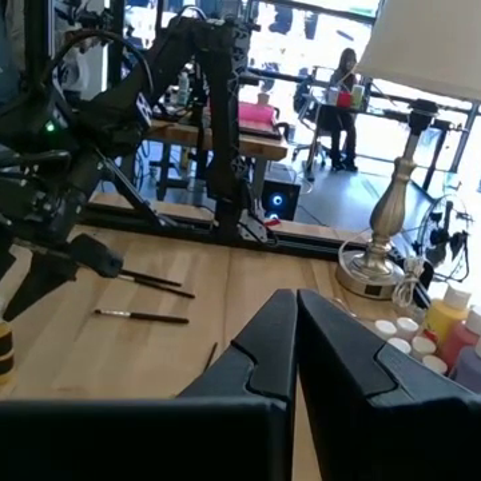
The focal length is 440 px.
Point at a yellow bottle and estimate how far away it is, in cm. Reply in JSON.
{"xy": [446, 313], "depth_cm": 50.1}
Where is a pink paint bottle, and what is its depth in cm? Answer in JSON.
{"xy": [468, 332], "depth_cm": 46.6}
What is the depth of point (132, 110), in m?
0.514
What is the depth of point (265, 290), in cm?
74.4
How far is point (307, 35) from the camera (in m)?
4.078
